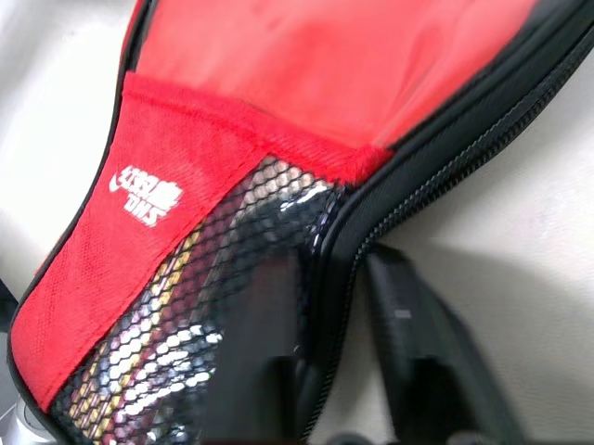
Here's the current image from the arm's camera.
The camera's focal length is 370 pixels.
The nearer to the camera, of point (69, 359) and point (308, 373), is point (308, 373).
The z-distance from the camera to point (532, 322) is 9 centimetres.
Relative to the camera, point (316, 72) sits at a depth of 11 centimetres.
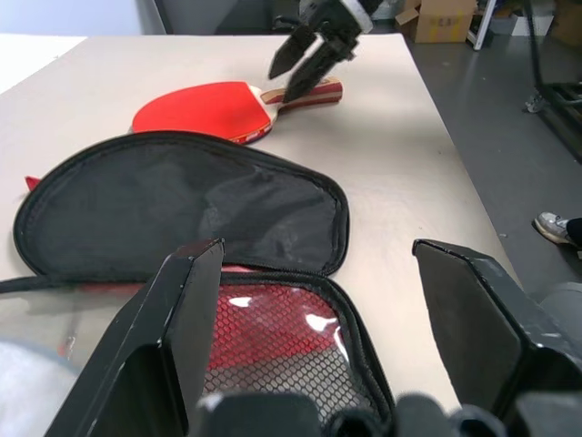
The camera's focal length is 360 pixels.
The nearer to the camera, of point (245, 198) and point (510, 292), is point (510, 292).
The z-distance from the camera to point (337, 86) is 43 centimetres.
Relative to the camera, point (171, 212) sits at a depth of 28 centimetres.
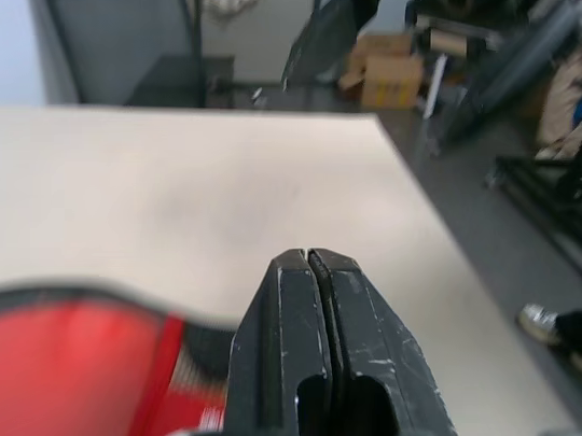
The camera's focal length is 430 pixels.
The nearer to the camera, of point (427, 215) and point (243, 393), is point (243, 393).
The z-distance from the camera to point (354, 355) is 6 centimetres.
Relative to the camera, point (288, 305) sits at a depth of 7 centimetres.
